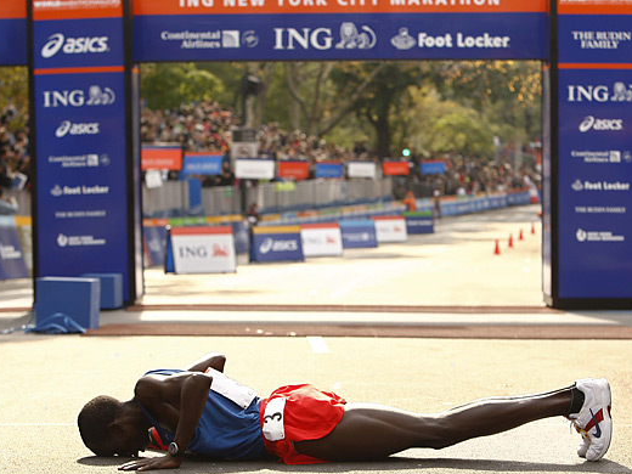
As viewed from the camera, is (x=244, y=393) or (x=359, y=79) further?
(x=359, y=79)

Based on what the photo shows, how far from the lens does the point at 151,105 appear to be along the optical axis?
4692cm

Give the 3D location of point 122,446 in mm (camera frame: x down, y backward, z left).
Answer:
(1229, -6392, 1136)

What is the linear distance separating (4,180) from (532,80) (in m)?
31.9

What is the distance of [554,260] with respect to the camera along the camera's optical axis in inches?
652

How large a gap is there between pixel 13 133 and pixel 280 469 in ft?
91.3

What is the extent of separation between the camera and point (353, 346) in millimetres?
12488

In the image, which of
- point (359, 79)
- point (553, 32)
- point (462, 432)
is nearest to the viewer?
point (462, 432)

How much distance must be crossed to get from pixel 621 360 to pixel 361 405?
5.72 meters

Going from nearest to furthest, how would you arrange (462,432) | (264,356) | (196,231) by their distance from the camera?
(462,432), (264,356), (196,231)

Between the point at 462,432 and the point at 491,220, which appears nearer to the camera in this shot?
the point at 462,432

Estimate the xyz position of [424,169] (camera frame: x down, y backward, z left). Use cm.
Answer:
(-401, -6438, -646)

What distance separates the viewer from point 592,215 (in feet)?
54.3

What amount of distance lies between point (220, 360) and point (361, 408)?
96 centimetres

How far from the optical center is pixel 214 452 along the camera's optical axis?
6.50 m

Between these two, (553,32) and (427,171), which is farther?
(427,171)

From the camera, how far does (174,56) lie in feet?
55.2

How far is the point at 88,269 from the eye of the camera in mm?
17027

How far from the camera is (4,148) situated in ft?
92.3

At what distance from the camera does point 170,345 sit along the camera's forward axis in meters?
12.6

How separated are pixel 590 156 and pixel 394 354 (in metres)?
6.26

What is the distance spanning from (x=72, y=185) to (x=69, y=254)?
1082 mm

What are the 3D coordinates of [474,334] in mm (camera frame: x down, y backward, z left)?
(1231, -13629, -1996)
